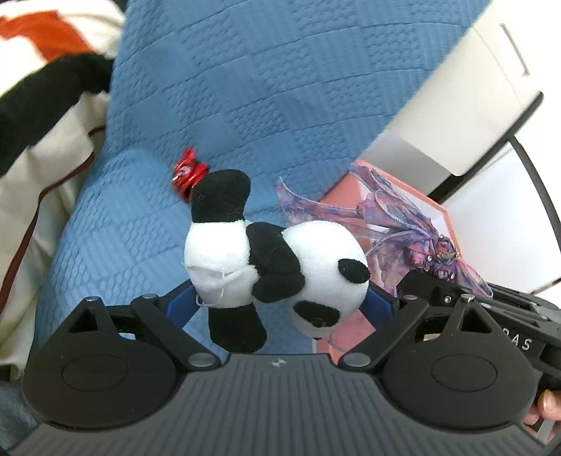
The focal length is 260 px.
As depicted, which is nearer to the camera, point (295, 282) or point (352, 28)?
point (295, 282)

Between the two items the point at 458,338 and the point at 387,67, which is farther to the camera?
the point at 387,67

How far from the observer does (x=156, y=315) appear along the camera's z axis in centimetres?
8.4

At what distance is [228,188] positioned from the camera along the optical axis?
115 mm

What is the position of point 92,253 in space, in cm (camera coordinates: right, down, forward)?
(-26.0, 2.0, 28.9)

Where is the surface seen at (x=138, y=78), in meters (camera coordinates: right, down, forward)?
(-0.171, -0.187, 0.231)

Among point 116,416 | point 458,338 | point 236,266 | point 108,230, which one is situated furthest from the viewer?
point 108,230

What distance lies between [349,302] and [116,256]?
1.044ft

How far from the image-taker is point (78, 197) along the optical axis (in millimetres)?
303

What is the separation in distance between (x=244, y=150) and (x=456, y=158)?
0.48m

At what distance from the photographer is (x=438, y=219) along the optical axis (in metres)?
0.57

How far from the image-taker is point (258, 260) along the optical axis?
11.6cm

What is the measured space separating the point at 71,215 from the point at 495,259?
0.82 m

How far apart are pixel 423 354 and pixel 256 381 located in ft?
0.15

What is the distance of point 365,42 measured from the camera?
0.23 meters

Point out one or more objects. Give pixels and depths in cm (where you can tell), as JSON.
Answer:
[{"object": "red clip", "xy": [188, 173], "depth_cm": 37.8}, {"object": "blue quilted cushion", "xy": [245, 87], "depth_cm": 28.7}, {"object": "white panel", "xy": [473, 98], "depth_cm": 34.9}, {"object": "box", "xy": [347, 196], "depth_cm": 40.4}, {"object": "black-and-white plush panda", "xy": [277, 266], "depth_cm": 11.6}, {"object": "scrunchie", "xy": [414, 231]}]

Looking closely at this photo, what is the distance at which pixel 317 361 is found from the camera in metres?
0.06

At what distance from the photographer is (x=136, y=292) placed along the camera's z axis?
0.30 meters
